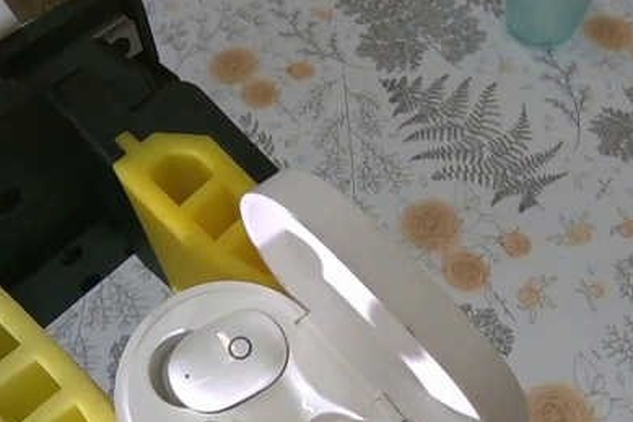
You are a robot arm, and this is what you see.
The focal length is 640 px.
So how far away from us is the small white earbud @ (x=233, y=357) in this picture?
0.11 metres
